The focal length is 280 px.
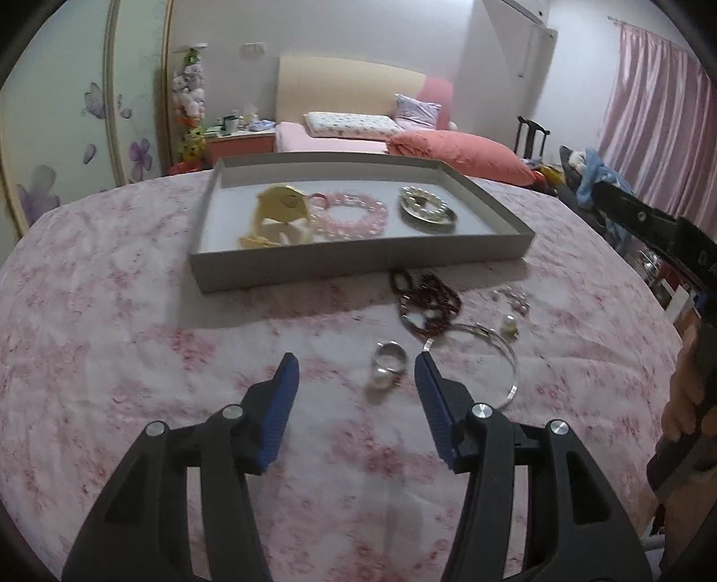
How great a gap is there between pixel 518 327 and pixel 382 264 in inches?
4.85

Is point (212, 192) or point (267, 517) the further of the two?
point (212, 192)

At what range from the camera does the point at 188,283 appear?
17.9cm

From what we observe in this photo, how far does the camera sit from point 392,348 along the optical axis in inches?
6.55

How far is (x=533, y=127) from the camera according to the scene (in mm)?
1848

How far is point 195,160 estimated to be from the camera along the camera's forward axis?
61.38 inches

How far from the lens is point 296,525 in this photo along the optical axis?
8.7cm

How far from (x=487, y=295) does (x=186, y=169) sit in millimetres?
1985

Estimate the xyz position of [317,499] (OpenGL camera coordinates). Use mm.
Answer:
(-18, -95, -99)

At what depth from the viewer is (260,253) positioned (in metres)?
0.166

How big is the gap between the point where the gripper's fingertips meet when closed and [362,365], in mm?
26

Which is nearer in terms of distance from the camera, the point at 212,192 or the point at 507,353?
the point at 507,353

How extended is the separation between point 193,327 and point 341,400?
10.4 cm

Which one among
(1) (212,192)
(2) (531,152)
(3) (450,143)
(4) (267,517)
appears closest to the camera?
(4) (267,517)

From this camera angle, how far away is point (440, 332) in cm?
17.9

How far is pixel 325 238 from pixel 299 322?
0.309 feet

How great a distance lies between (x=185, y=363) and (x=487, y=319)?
0.212 metres

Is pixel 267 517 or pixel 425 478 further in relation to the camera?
pixel 425 478

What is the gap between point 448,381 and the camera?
0.303ft

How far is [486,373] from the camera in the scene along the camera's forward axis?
6.36 inches

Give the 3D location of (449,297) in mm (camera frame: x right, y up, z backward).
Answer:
(69, -4, -202)

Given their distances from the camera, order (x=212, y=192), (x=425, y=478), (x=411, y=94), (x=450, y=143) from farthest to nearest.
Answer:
1. (x=411, y=94)
2. (x=450, y=143)
3. (x=212, y=192)
4. (x=425, y=478)

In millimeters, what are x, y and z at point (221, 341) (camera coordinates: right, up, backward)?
(-83, -30, -151)

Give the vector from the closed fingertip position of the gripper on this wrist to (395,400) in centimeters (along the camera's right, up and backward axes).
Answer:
(2.1, -2.5, -1.2)

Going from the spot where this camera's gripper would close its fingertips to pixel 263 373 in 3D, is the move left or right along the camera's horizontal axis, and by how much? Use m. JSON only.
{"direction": "left", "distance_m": 0.052}

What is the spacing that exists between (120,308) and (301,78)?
2115 millimetres

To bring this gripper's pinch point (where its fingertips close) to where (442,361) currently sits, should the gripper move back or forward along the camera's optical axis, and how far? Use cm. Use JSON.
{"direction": "forward", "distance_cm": 3.4}
